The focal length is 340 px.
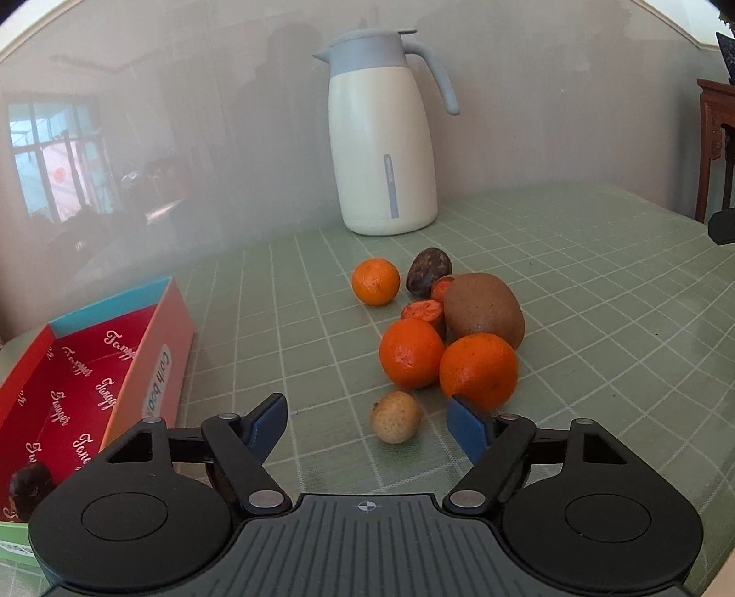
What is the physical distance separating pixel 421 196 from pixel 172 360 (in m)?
0.332

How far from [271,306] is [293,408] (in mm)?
137

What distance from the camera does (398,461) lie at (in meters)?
0.160

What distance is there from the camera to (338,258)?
1.269 feet

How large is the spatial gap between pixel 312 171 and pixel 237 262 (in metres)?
0.177

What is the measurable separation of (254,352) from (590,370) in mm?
242

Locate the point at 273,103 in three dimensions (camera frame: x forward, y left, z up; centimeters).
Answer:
(41.0, 13.4, 30.7)

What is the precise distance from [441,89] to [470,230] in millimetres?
189

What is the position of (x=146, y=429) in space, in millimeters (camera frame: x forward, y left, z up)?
(80, 63, -32)

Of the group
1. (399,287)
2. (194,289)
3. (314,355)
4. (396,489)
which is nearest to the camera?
(396,489)

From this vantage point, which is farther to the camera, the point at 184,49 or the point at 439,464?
the point at 184,49

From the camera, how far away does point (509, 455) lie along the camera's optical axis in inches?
2.98

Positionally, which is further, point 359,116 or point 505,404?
point 359,116

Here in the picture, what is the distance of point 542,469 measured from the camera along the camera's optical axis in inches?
5.23

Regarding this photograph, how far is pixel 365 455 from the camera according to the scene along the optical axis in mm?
165

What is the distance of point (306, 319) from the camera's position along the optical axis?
28.5 centimetres

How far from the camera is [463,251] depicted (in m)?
0.353

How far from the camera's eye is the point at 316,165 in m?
0.471

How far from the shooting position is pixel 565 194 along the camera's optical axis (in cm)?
50.0

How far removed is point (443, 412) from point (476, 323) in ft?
0.176

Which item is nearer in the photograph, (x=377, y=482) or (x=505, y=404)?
(x=377, y=482)

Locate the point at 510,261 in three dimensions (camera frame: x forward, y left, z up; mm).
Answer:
(320, -144, 57)

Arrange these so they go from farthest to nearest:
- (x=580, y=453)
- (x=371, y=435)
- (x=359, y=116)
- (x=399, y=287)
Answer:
(x=359, y=116), (x=399, y=287), (x=371, y=435), (x=580, y=453)
